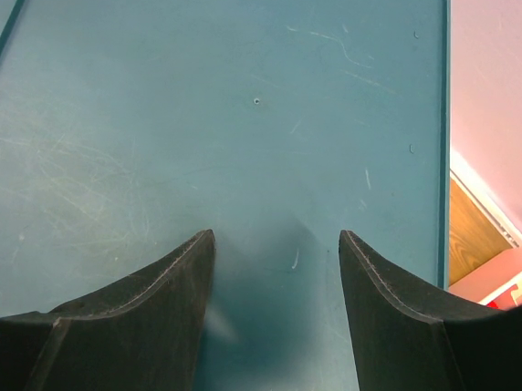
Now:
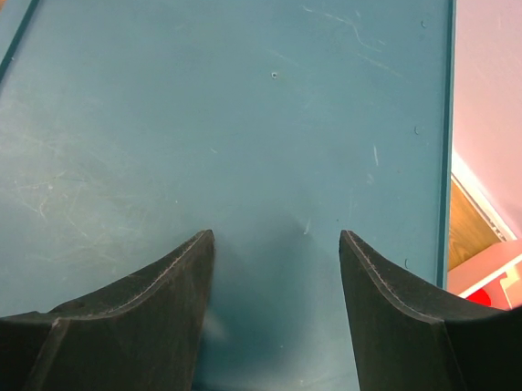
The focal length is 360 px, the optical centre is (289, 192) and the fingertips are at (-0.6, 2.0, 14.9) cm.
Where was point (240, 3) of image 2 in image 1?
[220, 26]
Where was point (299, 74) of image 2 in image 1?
[284, 97]
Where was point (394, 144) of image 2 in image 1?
[388, 164]
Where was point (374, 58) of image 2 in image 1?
[364, 75]
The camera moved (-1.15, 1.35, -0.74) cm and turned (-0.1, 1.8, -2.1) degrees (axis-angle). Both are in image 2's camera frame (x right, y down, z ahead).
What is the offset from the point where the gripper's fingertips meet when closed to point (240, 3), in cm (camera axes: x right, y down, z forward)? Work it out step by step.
In image 1: (220, 26)
Lens distortion: small
Corrected for the turn = (220, 26) rotated by (0.1, -1.8, 2.1) degrees = (214, 22)
Disparity in x = 214 - 240 = -26 px
Pixels from centre = 214 - 289 = -75 px
Depth = (focal length * move right - pixels from centre * move ahead) / disparity = (360 * (-1.15) - (-75) * (-0.74)) / (-26) = (-414 - 55.5) / (-26) = -469.5 / (-26) = 18.1 cm
Right of the camera = (x - centre x) * depth / focal length = (240 - 289) * 18.1 / 360 = -2.5 cm
Down from the camera = (y - centre y) * depth / focal length = (3 - 192) * 18.1 / 360 = -9.5 cm
Offset = (right, down, depth) - fingertips = (-2.5, -9.5, 18.1) - (-0.6, 2.0, 14.9) = (-1.9, -11.5, 3.2) cm
Between the fingers? no
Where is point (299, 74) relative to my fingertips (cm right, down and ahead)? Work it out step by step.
In image 1: (284, 97)
Lens distortion: small
Corrected for the turn = (284, 97) rotated by (0.1, -1.8, 2.1) degrees = (276, 96)
Disparity in x = 276 - 299 = -23 px
Pixels from centre = 276 - 289 = -13 px
Depth = (focal length * move right - pixels from centre * move ahead) / disparity = (360 * (-1.15) - (-13) * (-0.74)) / (-23) = (-414 - 9.62) / (-23) = -423.62 / (-23) = 18.4 cm
Right of the camera = (x - centre x) * depth / focal length = (299 - 289) * 18.4 / 360 = 0.5 cm
Down from the camera = (y - centre y) * depth / focal length = (74 - 192) * 18.4 / 360 = -6.0 cm
Offset = (right, down, depth) - fingertips = (0.5, -6.0, 18.4) - (-0.6, 2.0, 14.9) = (1.1, -8.0, 3.5) cm
Between the fingers? no
